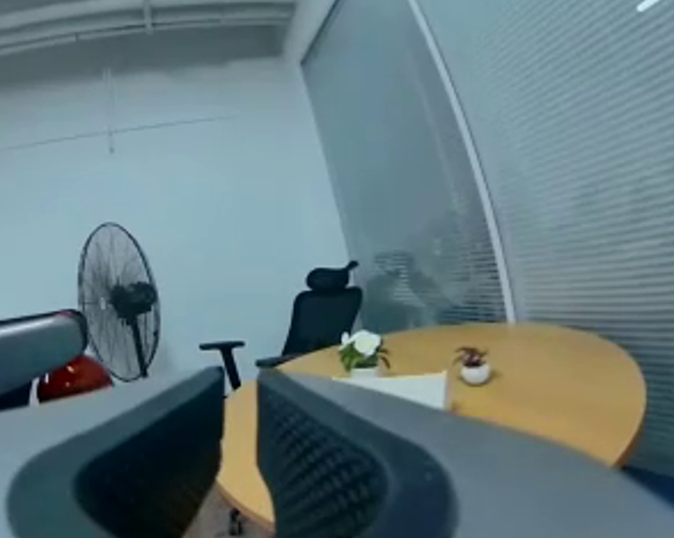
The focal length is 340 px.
Prompt: How far off is the spot at (154,264) from whoever took this picture? Reply in plain English.
Response: The distance between the camera and the spot at (154,264) comes out to 1.90 metres.

Prompt: What's the range from the camera to the spot at (347,218)? Reply in plain English.
Response: The distance between the camera and the spot at (347,218) comes out to 2.09 metres.

Prompt: Is the camera closer to the spot at (159,97) than to the spot at (92,1)? True or false?
Response: False

Prompt: please estimate depth for the spot at (287,223)
Reply in plain English.
Response: The distance between the lens and the spot at (287,223) is 2.20 metres.

Prompt: Give me the range from the camera to the spot at (24,60). Reply in plain English.
Response: The estimated depth of the spot at (24,60) from the camera is 1.53 metres.

